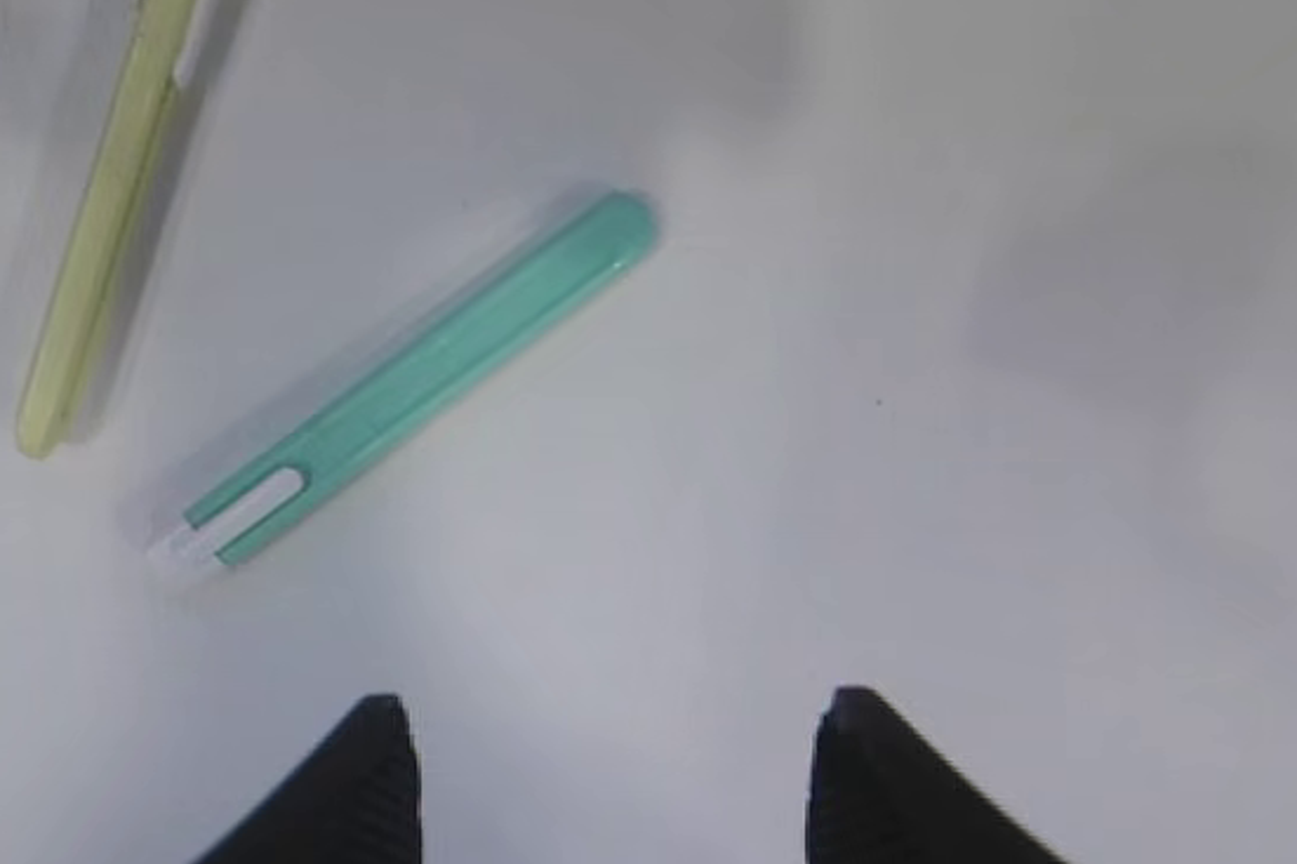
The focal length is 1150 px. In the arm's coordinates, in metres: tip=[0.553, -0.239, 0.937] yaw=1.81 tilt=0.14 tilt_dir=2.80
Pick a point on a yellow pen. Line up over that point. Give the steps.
Yellow pen: at (107, 208)
Spot straight below the gripper: (544, 402)
Offset right in the picture ≈ -0.085 m
Offset up in the picture ≈ 0.042 m
Picture right, in the arm's axes = (cos(yaw), sin(yaw)) = (cos(1.81), sin(1.81)) = (-0.237, 0.972)
Picture up, in the arm's axes = (-sin(yaw), cos(yaw)) = (-0.972, -0.237)
Move = offset right × picture right + offset up × picture up = -0.085 × (-0.237, 0.972) + 0.042 × (-0.972, -0.237) = (-0.021, -0.093) m
New position = tip + move = (0.553, -0.239) + (-0.021, -0.093) = (0.532, -0.332) m
Distance to move = √((-0.021)² + (-0.093)²) = 0.095 m
Lined up before the move (within 0.02 m)? 0.095 ≥ 0.02, so no
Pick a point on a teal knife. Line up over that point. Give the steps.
Teal knife: at (415, 382)
Spot straight below the gripper: (544, 402)
Offset right in the picture ≈ -0.028 m
Offset up in the picture ≈ 0.007 m
Picture right, in the arm's axes = (cos(yaw), sin(yaw)) = (cos(1.81), sin(1.81)) = (-0.237, 0.972)
Picture up, in the arm's axes = (-sin(yaw), cos(yaw)) = (-0.972, -0.237)
Move = offset right × picture right + offset up × picture up = -0.028 × (-0.237, 0.972) + 0.007 × (-0.972, -0.237) = (0.000, -0.029) m
New position = tip + move = (0.553, -0.239) + (0.000, -0.029) = (0.553, -0.268) m
Distance to move = √(0.000² + (-0.029)²) = 0.029 m
Lined up before the move (within 0.02 m)? 0.029 ≥ 0.02, so no
